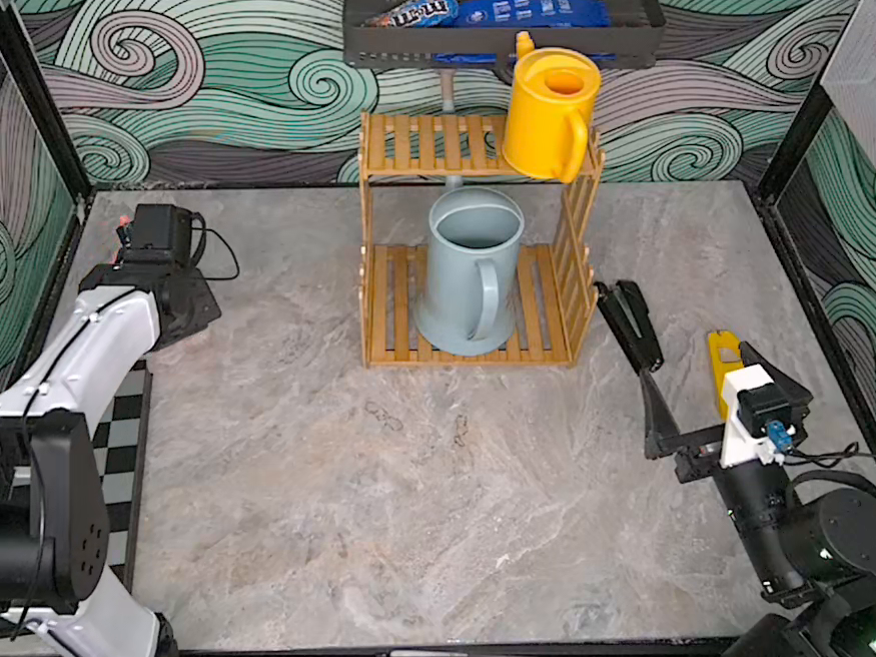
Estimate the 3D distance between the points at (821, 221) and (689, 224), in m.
0.194
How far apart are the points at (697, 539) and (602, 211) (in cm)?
53.5
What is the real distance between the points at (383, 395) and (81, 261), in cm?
52.7
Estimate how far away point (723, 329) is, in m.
1.055
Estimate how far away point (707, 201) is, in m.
1.215
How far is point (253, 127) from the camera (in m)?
1.222
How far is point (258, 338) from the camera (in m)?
1.050
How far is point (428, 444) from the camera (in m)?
0.942
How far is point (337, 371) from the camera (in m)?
1.012
